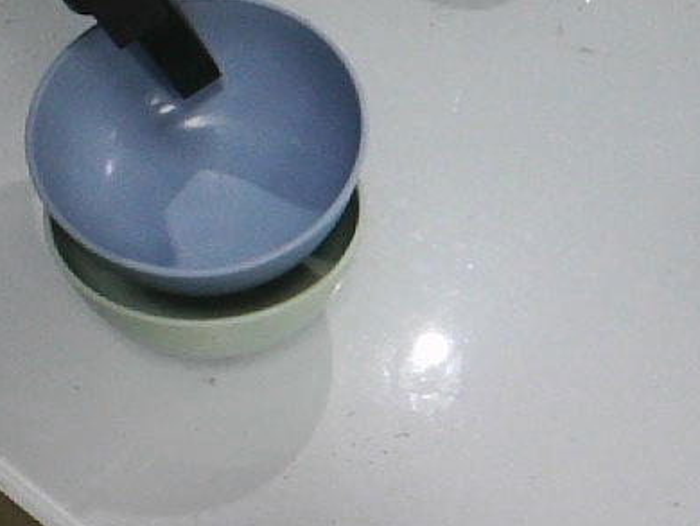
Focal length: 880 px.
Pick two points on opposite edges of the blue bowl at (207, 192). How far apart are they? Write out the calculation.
Actual span ≈ 12.9 cm
Opposite edges: (65, 51), (334, 224)
Span in pixels = √((334 - 65)² + (224 - 51)²) = 320 px
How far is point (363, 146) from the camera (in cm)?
35.0
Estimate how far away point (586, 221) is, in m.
0.46
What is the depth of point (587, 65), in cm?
51.7
